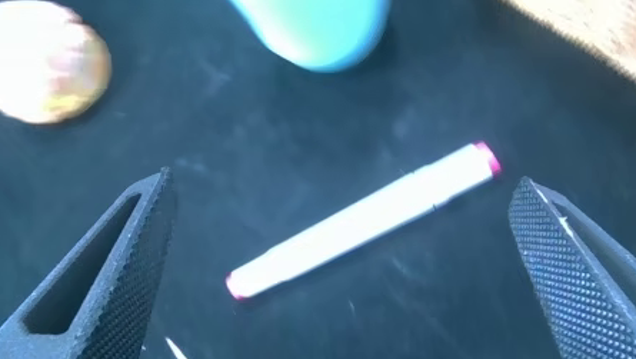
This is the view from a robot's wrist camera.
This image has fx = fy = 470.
depth order pixel column 635, row 40 vs pixel column 157, row 46 - farther	pixel column 157, row 46
depth to pixel column 232, row 73	30 centimetres
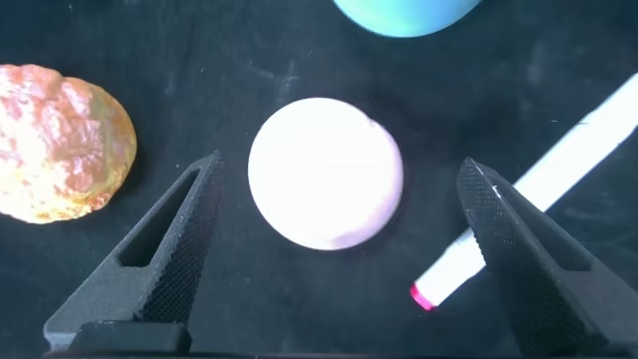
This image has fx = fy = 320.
depth order pixel column 501, row 80 vs pixel column 149, row 224 - farther	pixel column 501, row 80
depth to pixel column 231, row 20	17 centimetres
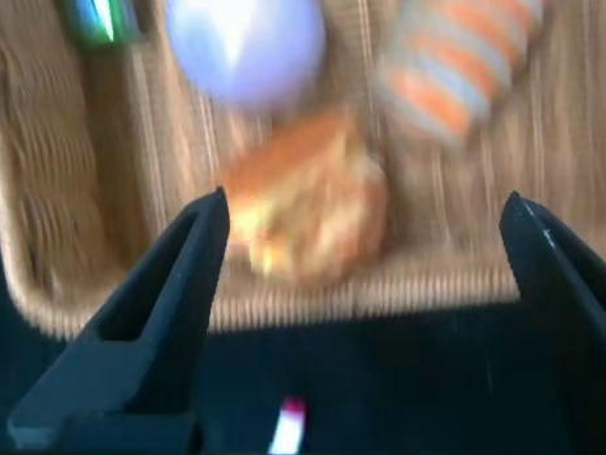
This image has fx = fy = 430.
depth order pixel column 20, row 372 vs pixel column 45, row 72 - farther	pixel column 20, row 372
depth to pixel column 138, row 309	9 centimetres
